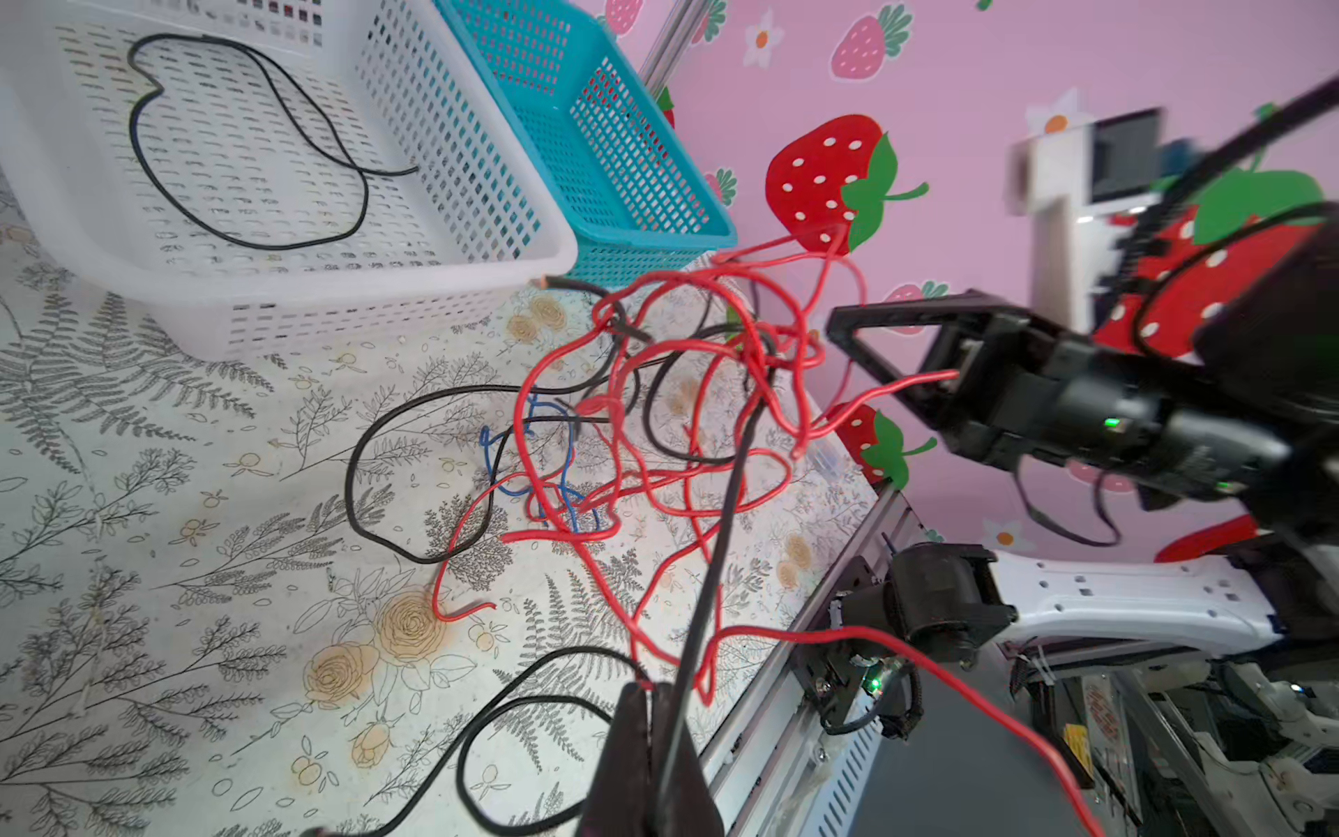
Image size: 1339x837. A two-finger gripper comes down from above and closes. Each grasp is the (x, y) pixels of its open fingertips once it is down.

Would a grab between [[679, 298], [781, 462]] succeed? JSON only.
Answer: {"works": true}

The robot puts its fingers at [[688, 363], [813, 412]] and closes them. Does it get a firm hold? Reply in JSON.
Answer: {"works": true}

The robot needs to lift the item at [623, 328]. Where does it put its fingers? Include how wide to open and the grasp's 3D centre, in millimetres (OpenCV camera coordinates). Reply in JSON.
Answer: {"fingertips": [[686, 359], [819, 421]], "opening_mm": 86, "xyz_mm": [49, -18, 219]}

